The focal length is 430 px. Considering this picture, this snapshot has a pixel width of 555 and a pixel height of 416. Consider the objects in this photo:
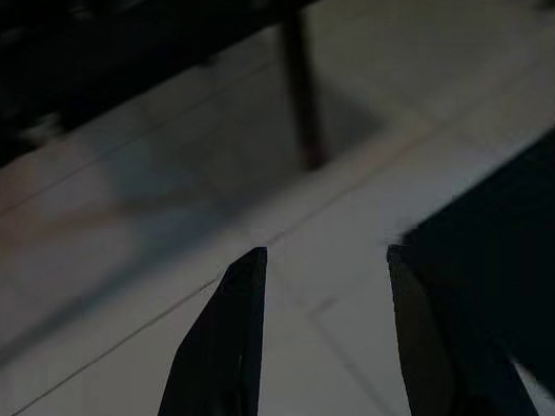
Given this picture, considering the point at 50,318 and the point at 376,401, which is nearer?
the point at 376,401

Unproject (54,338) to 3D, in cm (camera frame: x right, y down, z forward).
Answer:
(-42.1, 24.7, 81.4)

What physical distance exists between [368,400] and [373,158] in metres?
0.481

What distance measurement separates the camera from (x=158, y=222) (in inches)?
36.08

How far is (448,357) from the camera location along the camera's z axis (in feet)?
0.234

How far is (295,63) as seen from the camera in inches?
29.97

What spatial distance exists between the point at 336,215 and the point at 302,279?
0.149 metres

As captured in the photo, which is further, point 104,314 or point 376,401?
point 104,314

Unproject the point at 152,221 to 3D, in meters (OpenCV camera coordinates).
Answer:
(-0.266, 0.028, 0.921)

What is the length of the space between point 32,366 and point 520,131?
41.50 inches

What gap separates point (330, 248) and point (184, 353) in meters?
0.734

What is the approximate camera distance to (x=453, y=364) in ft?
0.231

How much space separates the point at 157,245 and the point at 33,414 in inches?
13.97

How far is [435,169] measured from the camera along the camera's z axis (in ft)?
2.804

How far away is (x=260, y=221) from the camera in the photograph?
864 mm

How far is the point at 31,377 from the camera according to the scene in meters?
0.782

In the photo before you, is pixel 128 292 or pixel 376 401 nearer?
pixel 376 401

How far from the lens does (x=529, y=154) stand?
0.838 metres

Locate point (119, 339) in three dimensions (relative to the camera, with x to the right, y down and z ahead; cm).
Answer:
(-28.6, 23.9, 78.1)

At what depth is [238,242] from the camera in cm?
84.4

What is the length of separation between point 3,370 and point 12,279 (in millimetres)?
194
